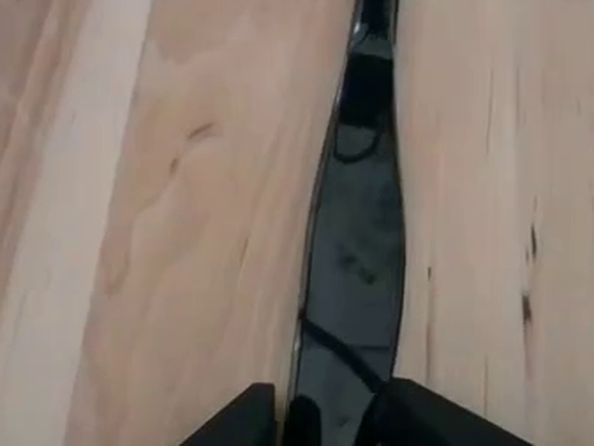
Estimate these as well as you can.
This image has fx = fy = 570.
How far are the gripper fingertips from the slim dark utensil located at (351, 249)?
3.2 centimeters
